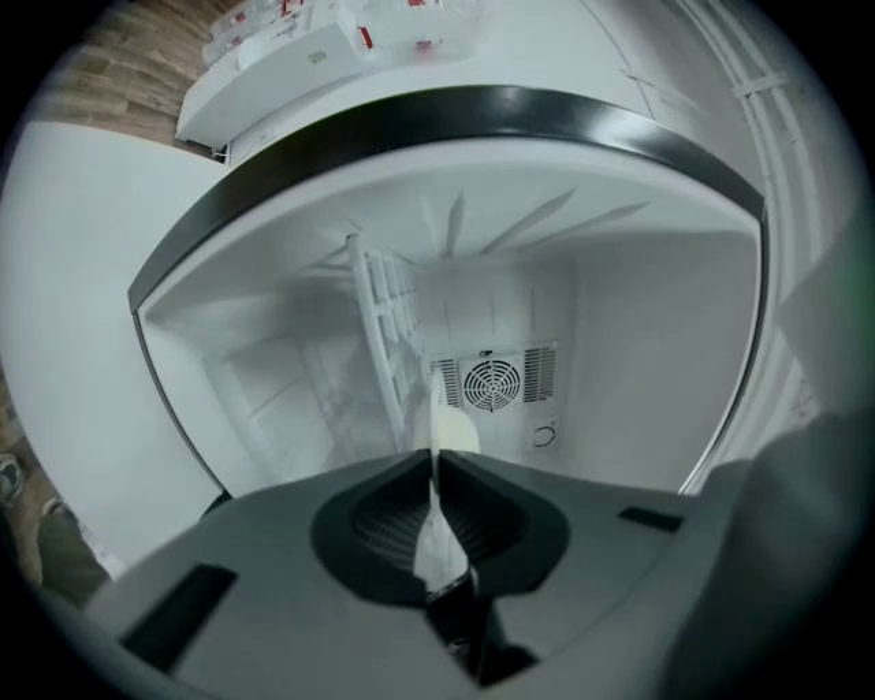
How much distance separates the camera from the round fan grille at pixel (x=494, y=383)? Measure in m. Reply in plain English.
The z-distance from the camera to the round fan grille at pixel (x=494, y=383) is 0.281 m.
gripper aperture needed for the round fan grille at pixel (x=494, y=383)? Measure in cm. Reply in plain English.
Width-wise, the round fan grille at pixel (x=494, y=383) comes in at 8.0 cm.
